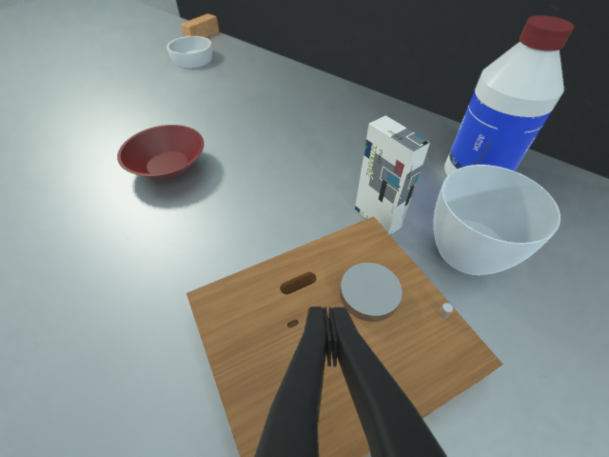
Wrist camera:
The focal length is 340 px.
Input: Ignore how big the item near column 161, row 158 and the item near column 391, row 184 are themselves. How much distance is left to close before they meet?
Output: 15.7 centimeters
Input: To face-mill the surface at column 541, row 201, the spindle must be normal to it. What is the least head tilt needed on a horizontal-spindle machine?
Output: 2 deg
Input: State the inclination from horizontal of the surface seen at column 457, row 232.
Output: 87 deg
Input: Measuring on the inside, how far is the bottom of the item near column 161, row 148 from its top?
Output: 1.9 centimeters
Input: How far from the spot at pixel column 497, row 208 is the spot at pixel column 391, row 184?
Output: 10.0 centimeters
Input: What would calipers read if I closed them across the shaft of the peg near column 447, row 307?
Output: 0.6 centimeters
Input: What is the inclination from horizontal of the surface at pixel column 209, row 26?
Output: 90 deg
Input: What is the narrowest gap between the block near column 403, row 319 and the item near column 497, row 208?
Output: 2.8 centimeters
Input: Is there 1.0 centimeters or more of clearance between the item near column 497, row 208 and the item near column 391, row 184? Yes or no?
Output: Yes
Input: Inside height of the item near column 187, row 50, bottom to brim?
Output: 1.8 centimeters
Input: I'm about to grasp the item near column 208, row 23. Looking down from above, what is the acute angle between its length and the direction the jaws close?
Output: 54 deg
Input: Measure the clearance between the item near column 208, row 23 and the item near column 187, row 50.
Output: 2.9 centimeters
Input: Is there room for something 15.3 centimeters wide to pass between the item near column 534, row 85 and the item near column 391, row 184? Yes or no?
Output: No
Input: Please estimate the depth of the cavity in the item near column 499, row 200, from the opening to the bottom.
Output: 5.2 centimeters
